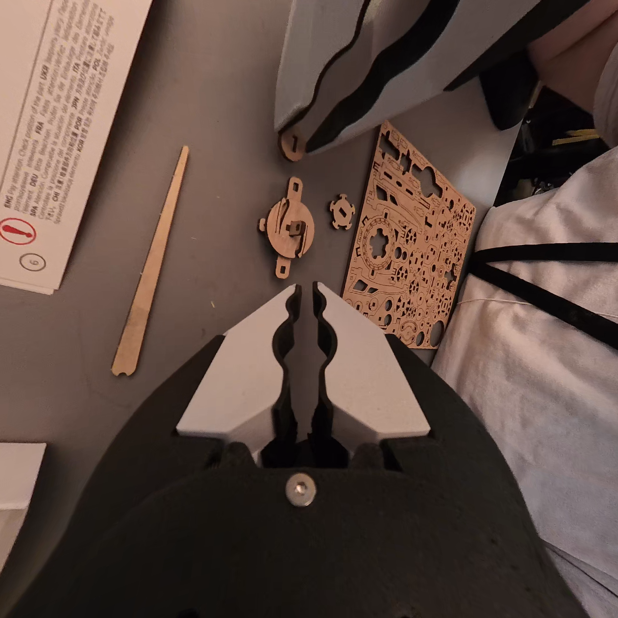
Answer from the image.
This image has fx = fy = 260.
I need to know if the tapered wooden stick @ <152, 264> is closer than 5.8 centimeters to the camera. Write 1 for yes and 0 for no.
=> 0
The round wooden assembly @ <286, 227> and the small notched gear @ <341, 211>: which of them is farther from the lens? Answer in a sentence.
=> The small notched gear is the farther one.
Is it the case that the laser-cut wooden parts sheet @ <411, 240> lies farther from the camera than the instruction sheet @ <50, 134>? Write 1 for yes and 0 for no.
=> 1
What's the z-distance of the grey table @ <214, 100> from the camera? A rough figure will do. Tell me briefly.
=> Depth: 12 centimeters.
Estimate depth: pixel <176, 95>. A rough figure will do. Tell me briefly.
=> 11 centimeters or so.
